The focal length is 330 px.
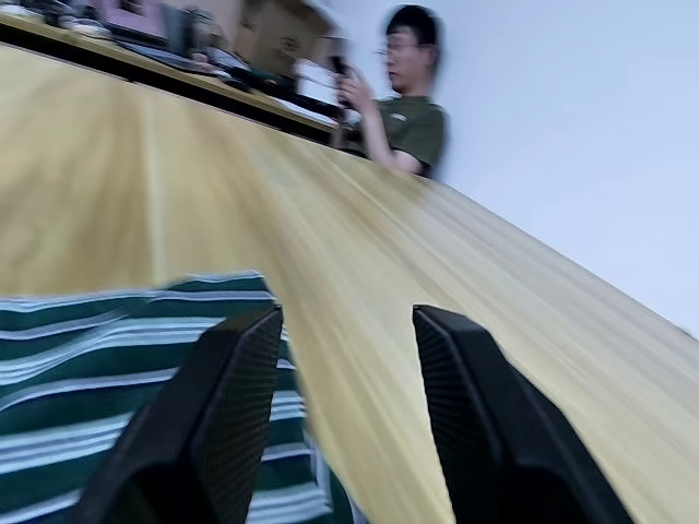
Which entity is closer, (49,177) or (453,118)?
(49,177)

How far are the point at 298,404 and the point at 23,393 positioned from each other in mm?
114

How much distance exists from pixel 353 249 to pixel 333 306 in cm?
12.3

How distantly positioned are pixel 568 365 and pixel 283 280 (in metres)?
0.290

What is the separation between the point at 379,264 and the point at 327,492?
250mm

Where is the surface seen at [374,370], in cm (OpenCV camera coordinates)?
(1.6, 5.9, 21.9)

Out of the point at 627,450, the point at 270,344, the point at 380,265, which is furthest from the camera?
the point at 380,265

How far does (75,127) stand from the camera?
14.51 inches

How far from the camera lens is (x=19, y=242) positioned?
0.198m

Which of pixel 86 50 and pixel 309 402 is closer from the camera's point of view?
pixel 309 402

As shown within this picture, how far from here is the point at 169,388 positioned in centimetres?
6.2

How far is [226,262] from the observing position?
0.256 meters

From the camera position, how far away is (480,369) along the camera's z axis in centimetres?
6.6

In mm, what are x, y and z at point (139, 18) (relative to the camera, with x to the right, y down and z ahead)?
(-683, -857, 1065)

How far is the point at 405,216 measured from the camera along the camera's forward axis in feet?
1.848

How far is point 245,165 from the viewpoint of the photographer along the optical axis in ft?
1.553

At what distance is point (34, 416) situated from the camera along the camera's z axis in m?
0.125

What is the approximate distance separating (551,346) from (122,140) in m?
0.529

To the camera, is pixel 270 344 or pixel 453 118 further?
pixel 453 118

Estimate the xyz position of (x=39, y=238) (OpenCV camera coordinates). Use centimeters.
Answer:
(-19.5, -2.7, 20.8)

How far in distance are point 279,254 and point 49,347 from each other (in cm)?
17.4

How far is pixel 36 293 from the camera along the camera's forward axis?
0.171 metres

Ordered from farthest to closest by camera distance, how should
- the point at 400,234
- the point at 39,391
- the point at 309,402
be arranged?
the point at 400,234
the point at 309,402
the point at 39,391
